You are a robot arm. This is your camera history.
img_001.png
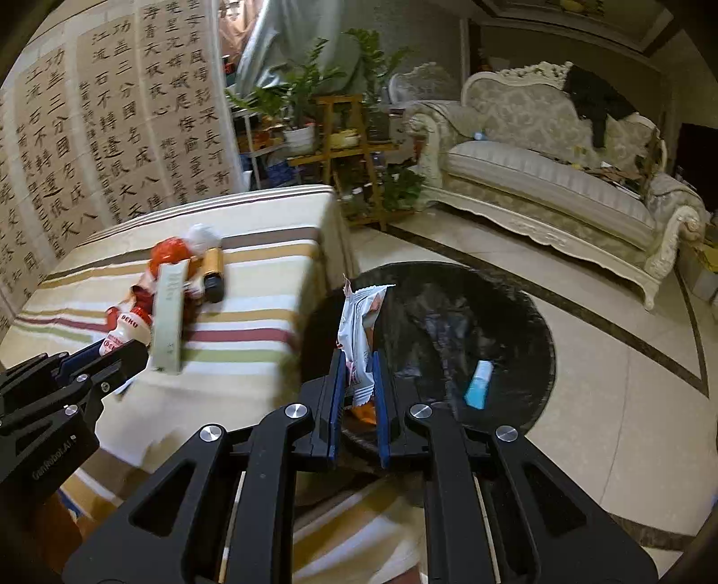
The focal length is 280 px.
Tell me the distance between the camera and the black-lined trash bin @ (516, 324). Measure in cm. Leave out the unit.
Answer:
30.3
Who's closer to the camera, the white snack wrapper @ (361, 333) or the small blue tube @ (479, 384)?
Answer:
white snack wrapper
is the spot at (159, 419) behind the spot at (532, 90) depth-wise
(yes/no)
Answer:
No
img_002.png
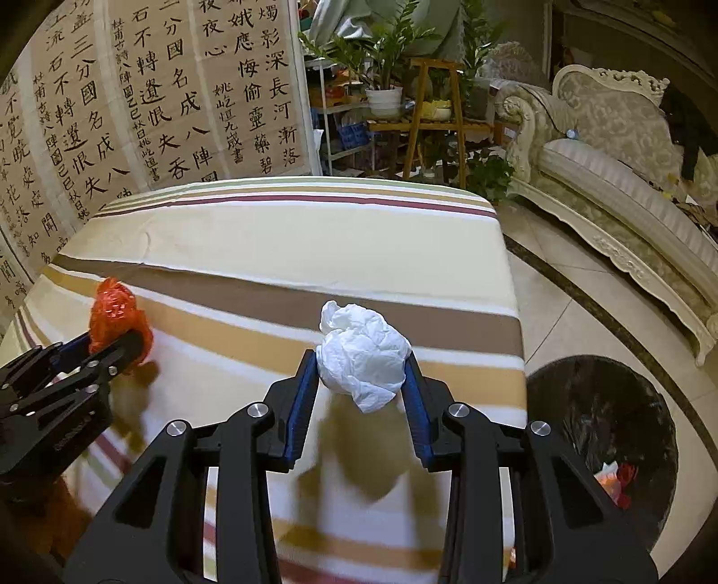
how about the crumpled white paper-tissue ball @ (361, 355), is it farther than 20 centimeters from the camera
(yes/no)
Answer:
No
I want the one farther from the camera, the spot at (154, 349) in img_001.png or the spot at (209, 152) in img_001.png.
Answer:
spot at (209, 152) in img_001.png
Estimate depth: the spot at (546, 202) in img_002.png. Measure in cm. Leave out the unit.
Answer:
115.4
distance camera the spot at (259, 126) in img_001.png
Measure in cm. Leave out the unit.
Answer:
136.1
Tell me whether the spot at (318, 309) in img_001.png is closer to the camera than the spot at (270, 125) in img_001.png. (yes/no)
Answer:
Yes
